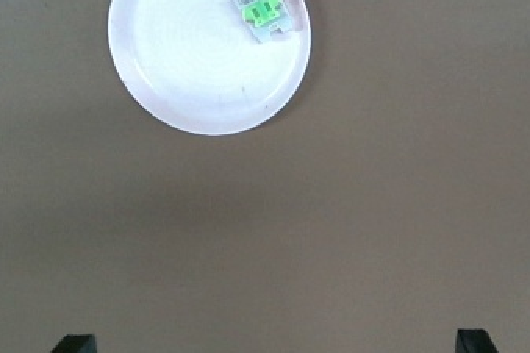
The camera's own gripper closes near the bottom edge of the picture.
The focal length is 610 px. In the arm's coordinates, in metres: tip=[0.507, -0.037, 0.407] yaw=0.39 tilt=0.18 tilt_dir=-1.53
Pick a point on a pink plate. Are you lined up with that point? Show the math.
Pink plate: pixel (191, 71)
Going straight down, the gripper lands at: (334, 70)
Offset right in the image ≈ -0.136 m
Offset up in the image ≈ 0.002 m
Image right, in the arm's axes = (cos(yaw), sin(yaw)) = (cos(0.39), sin(0.39)) = (0.925, 0.380)
Image up, in the arm's axes = (-sin(yaw), cos(yaw)) = (-0.380, 0.925)
Move = offset right * image right + offset up * image up = -0.136 * (0.925, 0.380) + 0.002 * (-0.380, 0.925) = (-0.127, -0.050) m
Goal = tip + move = (0.507, -0.037) + (-0.127, -0.050) = (0.380, -0.087) m
Distance to move = sqrt((-0.127)^2 + (-0.050)^2) = 0.136 m
Lined up (within 0.02 m)? 0.136 >= 0.02, so no
